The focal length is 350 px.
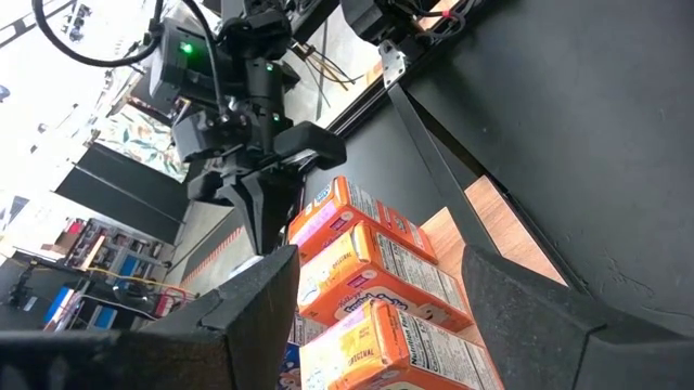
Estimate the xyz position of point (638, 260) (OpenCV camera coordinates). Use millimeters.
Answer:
(210, 46, 254)

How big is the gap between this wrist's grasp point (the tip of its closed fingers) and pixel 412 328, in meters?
0.112

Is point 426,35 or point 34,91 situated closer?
point 426,35

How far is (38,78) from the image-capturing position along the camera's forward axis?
429.1 centimetres

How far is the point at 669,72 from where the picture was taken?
0.983ft

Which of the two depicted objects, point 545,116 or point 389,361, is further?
point 545,116

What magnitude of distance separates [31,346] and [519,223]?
1.022 ft

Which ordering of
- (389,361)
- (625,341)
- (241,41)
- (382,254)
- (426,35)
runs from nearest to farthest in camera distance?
(625,341), (389,361), (382,254), (241,41), (426,35)

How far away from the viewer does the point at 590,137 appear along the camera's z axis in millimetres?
327

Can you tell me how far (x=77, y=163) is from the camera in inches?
180.83

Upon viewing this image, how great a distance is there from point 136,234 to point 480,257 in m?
5.729

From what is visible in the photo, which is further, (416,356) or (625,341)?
(416,356)

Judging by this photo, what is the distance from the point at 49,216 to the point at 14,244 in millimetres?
458

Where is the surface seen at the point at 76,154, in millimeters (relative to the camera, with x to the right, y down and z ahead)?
(-3595, -577, 4562)

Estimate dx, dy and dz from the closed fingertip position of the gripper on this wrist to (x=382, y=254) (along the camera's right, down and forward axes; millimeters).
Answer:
(12, 19, 131)

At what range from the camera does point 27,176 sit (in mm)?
4245

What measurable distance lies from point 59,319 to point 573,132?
11.425ft

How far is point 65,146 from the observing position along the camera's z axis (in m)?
4.500

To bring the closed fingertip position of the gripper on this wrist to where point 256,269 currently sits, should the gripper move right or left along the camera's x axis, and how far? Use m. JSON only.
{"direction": "left", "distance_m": 0.033}

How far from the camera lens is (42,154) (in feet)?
14.291

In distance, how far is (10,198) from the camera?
4100mm

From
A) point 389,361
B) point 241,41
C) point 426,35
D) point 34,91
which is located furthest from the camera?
point 34,91

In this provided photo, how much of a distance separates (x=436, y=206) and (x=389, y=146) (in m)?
0.178

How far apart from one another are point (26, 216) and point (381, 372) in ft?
18.357

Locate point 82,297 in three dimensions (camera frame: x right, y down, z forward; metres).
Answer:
(-2.136, 0.793, 2.775)

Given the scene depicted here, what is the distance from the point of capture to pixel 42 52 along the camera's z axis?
4.274 meters

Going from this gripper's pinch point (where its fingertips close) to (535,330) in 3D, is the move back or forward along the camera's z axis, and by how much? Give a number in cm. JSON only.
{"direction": "back", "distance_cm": 3.9}
